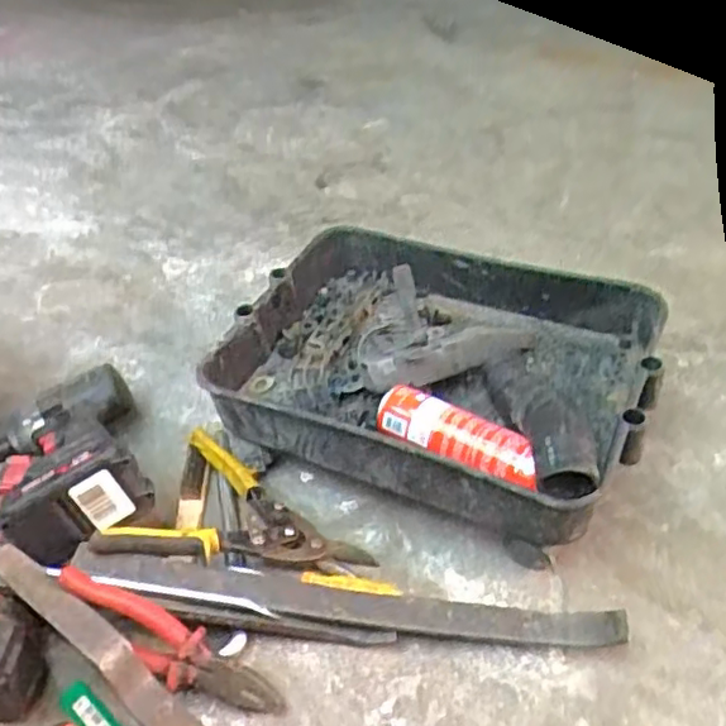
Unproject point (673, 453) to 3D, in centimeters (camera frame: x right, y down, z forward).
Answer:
(31.3, 9.1, 74.6)

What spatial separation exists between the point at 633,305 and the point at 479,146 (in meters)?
0.621

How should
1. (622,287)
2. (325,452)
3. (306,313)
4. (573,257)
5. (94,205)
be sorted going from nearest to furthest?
(325,452) < (622,287) < (306,313) < (573,257) < (94,205)

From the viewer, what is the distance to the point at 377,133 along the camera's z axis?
4.473 ft

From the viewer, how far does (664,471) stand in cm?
73.2

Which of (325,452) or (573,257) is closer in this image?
(325,452)

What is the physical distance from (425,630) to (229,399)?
0.887 feet

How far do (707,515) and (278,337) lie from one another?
47.0 cm

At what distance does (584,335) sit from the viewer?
808mm

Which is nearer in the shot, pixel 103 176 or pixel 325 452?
pixel 325 452

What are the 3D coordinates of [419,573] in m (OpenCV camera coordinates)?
(0.051, 0.190, 0.669)

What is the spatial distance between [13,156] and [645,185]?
112.3cm

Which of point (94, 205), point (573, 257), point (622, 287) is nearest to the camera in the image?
point (622, 287)

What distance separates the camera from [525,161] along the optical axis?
1.265m

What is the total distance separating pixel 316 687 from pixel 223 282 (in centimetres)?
59.6

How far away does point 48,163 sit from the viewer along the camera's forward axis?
1351 mm

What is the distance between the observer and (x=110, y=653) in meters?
0.571

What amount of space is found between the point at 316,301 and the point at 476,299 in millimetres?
186

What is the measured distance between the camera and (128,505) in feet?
2.138

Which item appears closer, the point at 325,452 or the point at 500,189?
the point at 325,452

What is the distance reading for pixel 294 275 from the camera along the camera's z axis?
33.30 inches

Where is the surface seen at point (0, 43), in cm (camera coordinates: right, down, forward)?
(-109.2, -96.2, 223.1)

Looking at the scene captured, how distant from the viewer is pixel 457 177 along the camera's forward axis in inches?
46.79
